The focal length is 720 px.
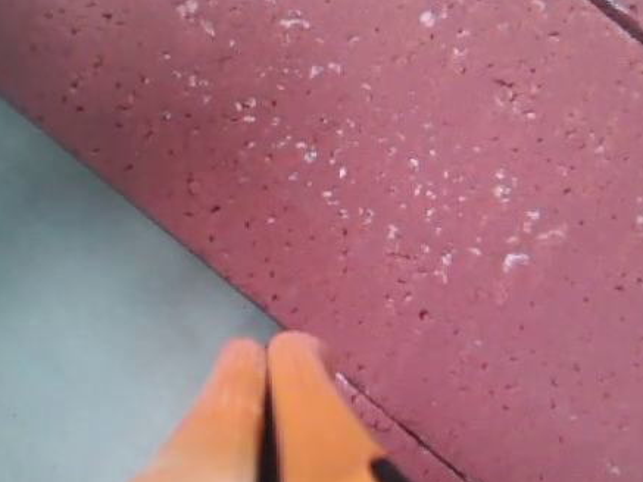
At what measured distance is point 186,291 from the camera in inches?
8.67

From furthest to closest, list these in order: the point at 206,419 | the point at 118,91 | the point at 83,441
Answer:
the point at 83,441, the point at 118,91, the point at 206,419

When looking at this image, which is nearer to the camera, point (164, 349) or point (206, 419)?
point (206, 419)

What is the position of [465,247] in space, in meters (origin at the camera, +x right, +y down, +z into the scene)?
(0.036, 0.002, 0.184)

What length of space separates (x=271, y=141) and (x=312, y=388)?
92 millimetres

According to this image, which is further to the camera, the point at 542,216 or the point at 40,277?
the point at 40,277

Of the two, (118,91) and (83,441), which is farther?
(83,441)

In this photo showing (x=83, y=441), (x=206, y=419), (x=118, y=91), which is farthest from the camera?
(x=83, y=441)

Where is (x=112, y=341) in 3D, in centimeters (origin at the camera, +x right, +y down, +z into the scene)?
(-6.3, 3.0, 21.6)

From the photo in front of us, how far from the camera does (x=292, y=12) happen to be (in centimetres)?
18.3

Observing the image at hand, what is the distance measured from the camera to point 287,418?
92mm

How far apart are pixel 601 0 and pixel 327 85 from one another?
0.08 m

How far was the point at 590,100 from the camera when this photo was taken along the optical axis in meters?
0.19

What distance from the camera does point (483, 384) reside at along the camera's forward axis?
0.598ft

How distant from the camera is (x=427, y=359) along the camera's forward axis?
7.12 inches

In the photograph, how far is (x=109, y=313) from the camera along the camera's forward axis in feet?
0.71

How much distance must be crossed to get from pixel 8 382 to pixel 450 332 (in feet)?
0.42

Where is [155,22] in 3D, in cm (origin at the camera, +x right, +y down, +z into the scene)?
(-4.2, -5.5, 17.8)

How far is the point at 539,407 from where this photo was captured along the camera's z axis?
18.4 cm

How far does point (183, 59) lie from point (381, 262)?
0.233 ft

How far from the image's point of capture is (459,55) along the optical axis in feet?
0.61

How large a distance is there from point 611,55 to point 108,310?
0.516 feet

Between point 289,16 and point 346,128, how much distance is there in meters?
0.03
